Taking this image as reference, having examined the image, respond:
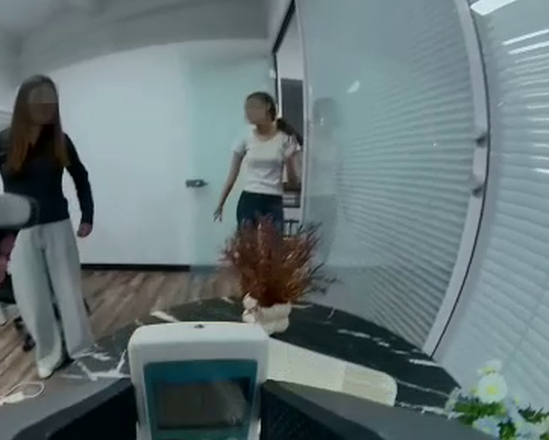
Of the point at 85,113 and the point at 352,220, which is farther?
the point at 85,113

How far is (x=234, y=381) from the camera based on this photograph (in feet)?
0.23

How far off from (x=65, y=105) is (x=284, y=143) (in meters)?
2.49

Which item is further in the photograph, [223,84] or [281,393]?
[223,84]

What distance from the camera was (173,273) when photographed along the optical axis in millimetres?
2454

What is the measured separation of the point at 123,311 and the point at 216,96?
2261 millimetres

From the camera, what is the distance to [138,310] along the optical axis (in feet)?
5.33

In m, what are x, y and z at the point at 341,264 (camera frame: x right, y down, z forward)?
(0.297, 0.185, 1.018)

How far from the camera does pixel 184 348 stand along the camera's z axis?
6.6 centimetres

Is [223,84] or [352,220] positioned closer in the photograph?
[352,220]

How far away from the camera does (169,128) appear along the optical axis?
7.105 ft

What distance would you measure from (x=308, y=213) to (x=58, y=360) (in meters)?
1.75

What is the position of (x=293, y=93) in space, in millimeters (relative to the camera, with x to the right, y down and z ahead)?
(245, -1300, 2389)

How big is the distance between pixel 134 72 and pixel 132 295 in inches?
93.28

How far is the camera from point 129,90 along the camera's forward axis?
6.615 feet

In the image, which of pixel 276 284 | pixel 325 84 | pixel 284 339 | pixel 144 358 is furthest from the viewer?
pixel 325 84

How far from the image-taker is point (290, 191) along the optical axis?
2.61 metres

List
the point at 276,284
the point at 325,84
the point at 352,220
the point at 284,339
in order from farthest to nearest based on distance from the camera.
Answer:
the point at 325,84 > the point at 352,220 > the point at 284,339 > the point at 276,284

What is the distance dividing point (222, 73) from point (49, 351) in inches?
108.11

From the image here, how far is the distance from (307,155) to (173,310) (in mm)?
1228

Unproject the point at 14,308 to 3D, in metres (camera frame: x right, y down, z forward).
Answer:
(-2.312, 0.705, 1.086)

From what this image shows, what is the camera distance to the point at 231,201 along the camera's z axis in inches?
94.96

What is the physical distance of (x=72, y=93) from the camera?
6.098 feet
